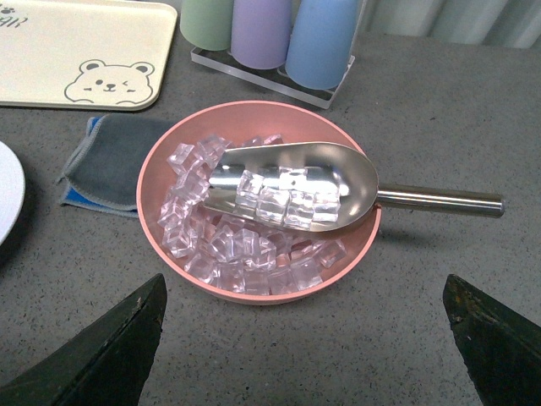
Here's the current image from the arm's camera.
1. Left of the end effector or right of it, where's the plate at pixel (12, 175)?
left
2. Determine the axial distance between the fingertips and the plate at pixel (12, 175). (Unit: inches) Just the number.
8.9
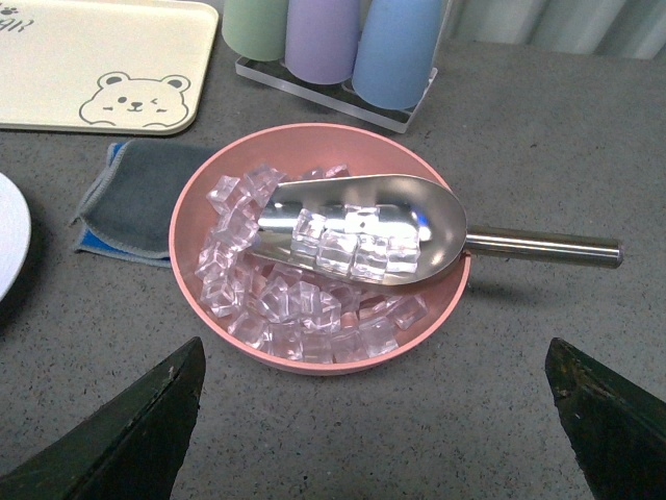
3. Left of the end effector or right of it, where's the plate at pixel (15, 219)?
left
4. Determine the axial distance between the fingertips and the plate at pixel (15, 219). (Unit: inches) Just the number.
8.7
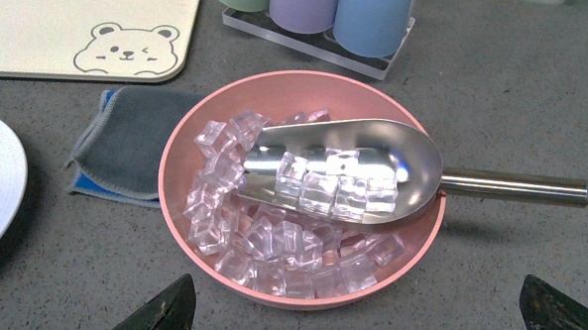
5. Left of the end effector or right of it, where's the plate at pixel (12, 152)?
left
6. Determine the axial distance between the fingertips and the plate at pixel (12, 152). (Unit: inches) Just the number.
9.1
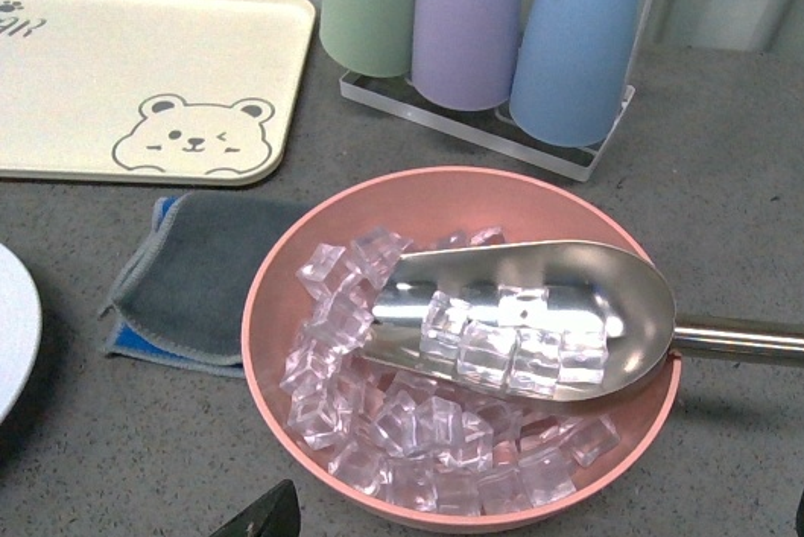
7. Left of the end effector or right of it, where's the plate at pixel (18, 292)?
left
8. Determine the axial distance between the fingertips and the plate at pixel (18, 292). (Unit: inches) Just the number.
9.1
